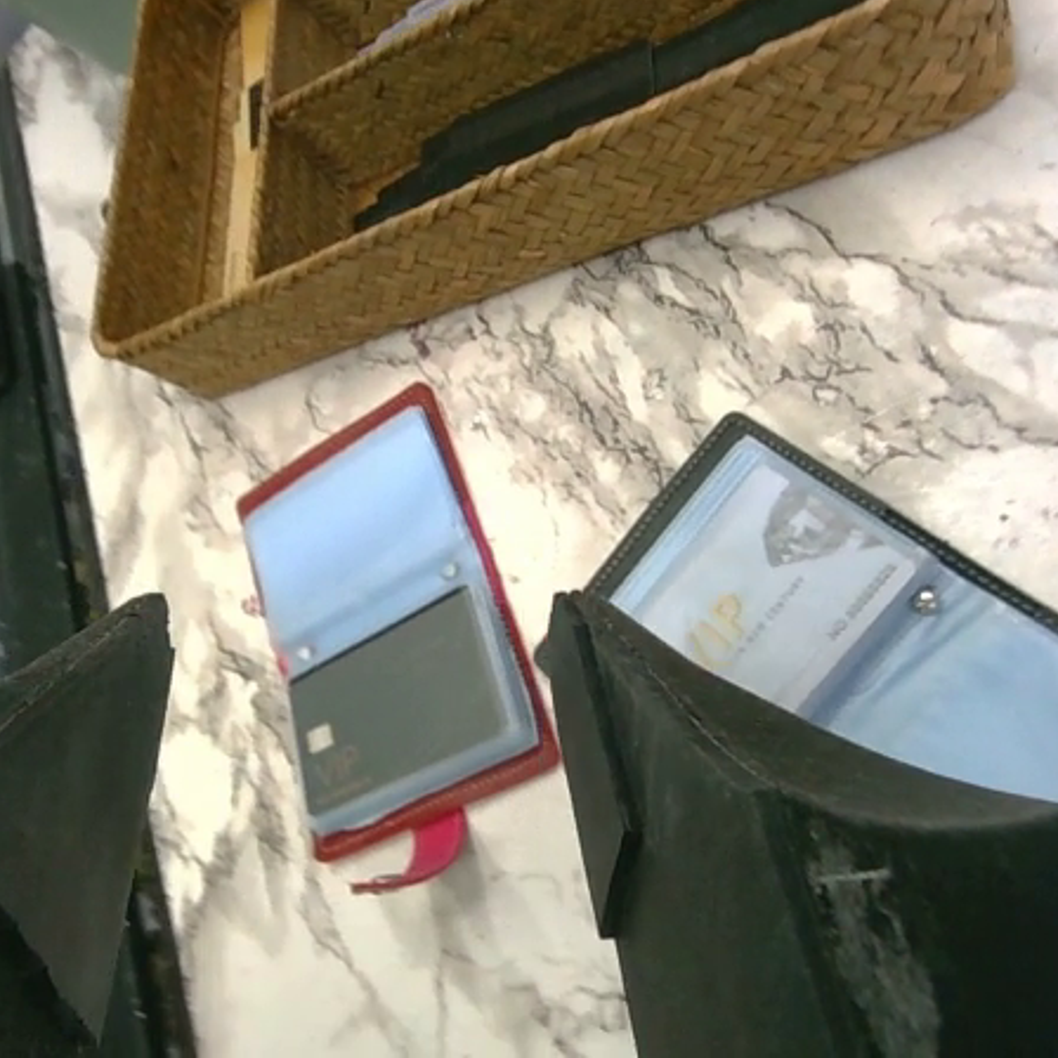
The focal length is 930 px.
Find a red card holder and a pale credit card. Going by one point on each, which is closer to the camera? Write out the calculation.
Red card holder: at (430, 811), depth ≈ 31.2 cm
Pale credit card: at (778, 586), depth ≈ 26.0 cm
Compare the depths: 26.0 < 31.2
Answer: pale credit card
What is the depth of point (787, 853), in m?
0.066
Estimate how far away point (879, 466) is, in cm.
26.4
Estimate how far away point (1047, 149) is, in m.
0.260
